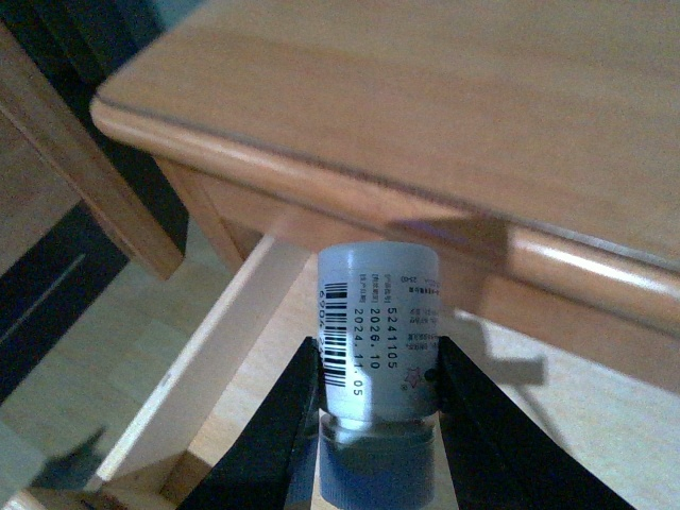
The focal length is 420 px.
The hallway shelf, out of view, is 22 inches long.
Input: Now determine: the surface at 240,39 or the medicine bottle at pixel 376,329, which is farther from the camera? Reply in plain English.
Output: Seen from the camera, of the surface at 240,39 and the medicine bottle at pixel 376,329 the further one is the surface at 240,39.
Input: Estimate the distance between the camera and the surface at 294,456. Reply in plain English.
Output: In this image, the depth of the surface at 294,456 is roughly 6.7cm.
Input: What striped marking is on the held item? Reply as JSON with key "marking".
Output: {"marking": "barcode"}
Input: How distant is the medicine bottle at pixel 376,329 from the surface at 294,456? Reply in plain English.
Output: The 3D distance between the surface at 294,456 and the medicine bottle at pixel 376,329 comes to 3.0cm.
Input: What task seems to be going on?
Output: Moving an item into or out of a drawer.
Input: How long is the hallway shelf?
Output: The hallway shelf is 22 inches long.
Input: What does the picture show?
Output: A black gripper holds a small white container with printed text and a barcode over an open drawer in wooden furniture.
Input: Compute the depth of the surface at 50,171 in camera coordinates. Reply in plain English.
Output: From where the picture was taken, the surface at 50,171 is about 54.7cm away.
